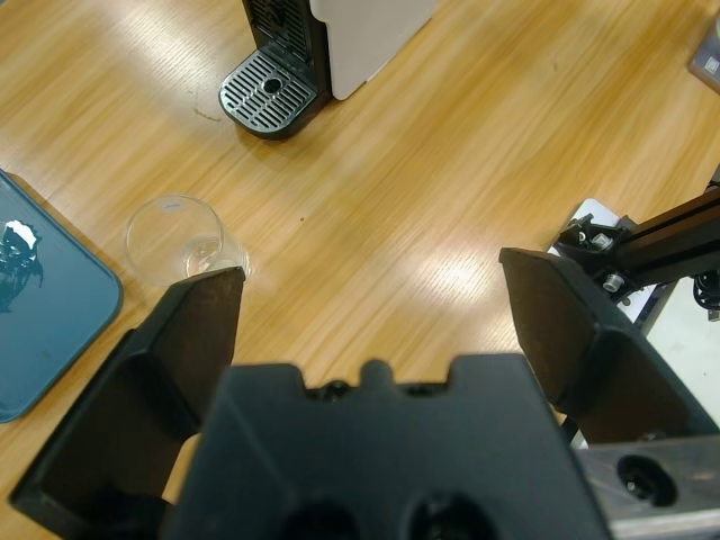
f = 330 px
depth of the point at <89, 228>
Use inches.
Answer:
12.9 inches
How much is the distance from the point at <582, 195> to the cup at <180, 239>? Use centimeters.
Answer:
42.3 centimeters
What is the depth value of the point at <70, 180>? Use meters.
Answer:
0.334 meters
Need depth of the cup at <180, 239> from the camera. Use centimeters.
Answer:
32.8 centimeters
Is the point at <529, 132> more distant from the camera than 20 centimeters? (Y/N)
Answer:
Y
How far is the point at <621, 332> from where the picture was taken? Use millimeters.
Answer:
71 millimeters
